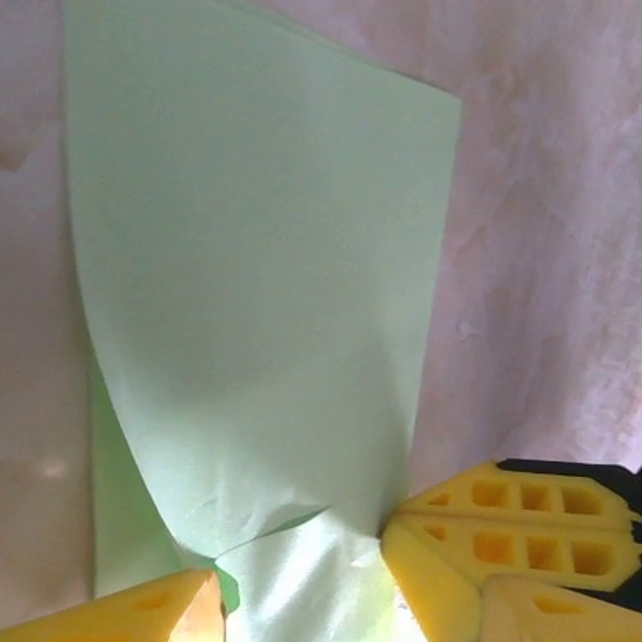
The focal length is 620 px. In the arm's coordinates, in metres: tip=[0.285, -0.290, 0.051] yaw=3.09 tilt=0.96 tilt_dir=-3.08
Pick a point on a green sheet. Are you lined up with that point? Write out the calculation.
Green sheet: at (261, 175)
Spot straight below the gripper: (193, 524)
Gap right in the picture ≈ 0.020 m
Gap up in the picture ≈ 0.061 m
Picture right, in the arm's axes = (cos(yaw), sin(yaw)) = (cos(3.09), sin(3.09)) = (-0.999, 0.052)
Picture up, in the arm's axes = (-sin(yaw), cos(yaw)) = (-0.052, -0.999)
Move = gap right * picture right + gap up * picture up = 0.020 * (-0.999, 0.052) + 0.061 * (-0.052, -0.999) = (-0.023, -0.060) m
Target = tip + move = (0.285, -0.290) + (-0.023, -0.060) = (0.262, -0.350) m
Length of the move = sqrt((-0.023)^2 + (-0.060)^2) = 0.064 m
Lined up (within 0.02 m)? 0.064 >= 0.02, so no
